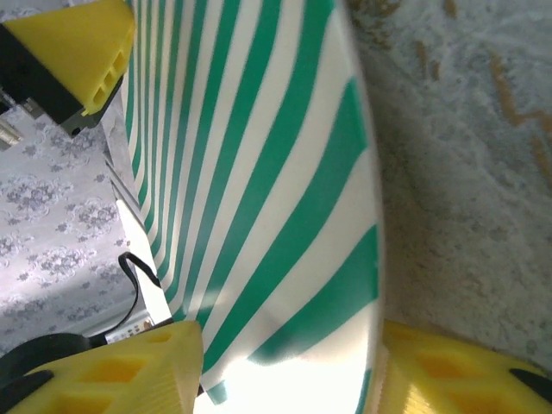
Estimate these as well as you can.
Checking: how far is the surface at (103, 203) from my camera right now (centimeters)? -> Depth: 48.8cm.
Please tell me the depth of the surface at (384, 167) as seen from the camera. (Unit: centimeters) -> Estimated at 8.3cm.
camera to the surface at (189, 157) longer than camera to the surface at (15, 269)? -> No.
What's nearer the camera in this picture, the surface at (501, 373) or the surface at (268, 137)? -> The surface at (501, 373), it seems.
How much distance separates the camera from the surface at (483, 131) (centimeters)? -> The surface at (483, 131) sits about 6.1cm away.
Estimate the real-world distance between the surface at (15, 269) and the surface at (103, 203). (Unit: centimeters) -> Around 14.2cm, point to point.
